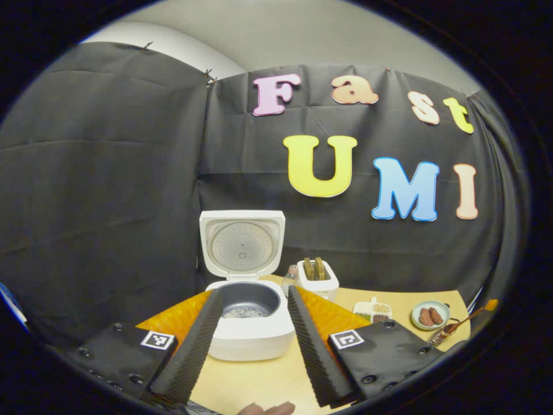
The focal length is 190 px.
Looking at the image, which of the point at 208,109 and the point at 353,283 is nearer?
the point at 353,283

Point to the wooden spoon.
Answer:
(467,319)

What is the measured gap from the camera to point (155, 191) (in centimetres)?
79.1

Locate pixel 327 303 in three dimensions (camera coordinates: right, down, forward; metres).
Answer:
(0.040, 0.079, 0.114)

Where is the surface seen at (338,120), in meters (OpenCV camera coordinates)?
(0.330, -0.498, 0.803)

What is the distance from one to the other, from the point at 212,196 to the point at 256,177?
320 millimetres

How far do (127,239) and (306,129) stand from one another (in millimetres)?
1096

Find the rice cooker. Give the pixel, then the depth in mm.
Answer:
(252,322), 354 mm

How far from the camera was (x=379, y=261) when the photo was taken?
31.48 inches

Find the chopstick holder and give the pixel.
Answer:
[439, 335]

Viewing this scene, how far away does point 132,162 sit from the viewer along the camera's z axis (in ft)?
2.126

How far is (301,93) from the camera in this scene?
2.811ft

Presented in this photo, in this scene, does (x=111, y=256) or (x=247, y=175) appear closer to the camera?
(x=111, y=256)

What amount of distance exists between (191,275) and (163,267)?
0.807 ft

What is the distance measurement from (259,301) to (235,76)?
5.124 ft

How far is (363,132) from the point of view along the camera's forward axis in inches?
29.89

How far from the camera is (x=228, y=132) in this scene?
40.93 inches

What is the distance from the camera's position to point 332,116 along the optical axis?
81.1cm

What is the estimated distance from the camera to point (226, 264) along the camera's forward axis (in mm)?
598
